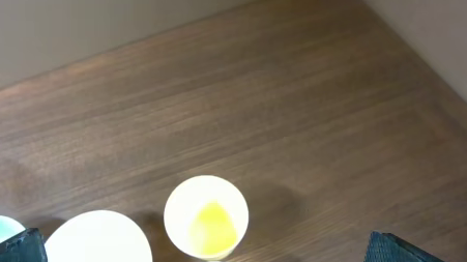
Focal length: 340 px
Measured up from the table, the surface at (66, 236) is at 1.5 in.
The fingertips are 11.4 in off the table.
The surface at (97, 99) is 0.0 in above the table.
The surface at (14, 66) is 1.3 in above the table.
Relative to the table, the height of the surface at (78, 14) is 3.3 in.
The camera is 15.3 in above the table.
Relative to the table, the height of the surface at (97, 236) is 0.8 in.
